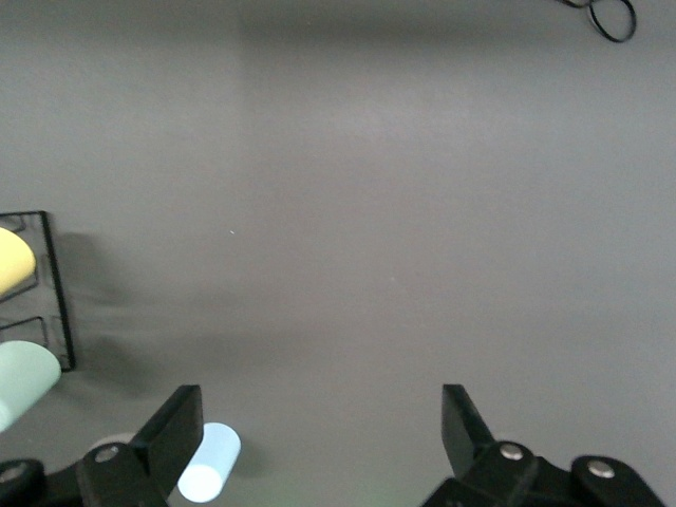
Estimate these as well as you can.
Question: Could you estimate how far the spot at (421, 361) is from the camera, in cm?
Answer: ~61.7 centimetres

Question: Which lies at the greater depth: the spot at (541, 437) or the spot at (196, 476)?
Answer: The spot at (541, 437)

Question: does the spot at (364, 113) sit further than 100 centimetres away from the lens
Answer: Nope

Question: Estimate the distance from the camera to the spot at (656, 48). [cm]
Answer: ~54.7 centimetres

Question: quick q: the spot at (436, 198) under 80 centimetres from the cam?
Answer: Yep

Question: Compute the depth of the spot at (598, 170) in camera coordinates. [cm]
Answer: ~57.6 centimetres

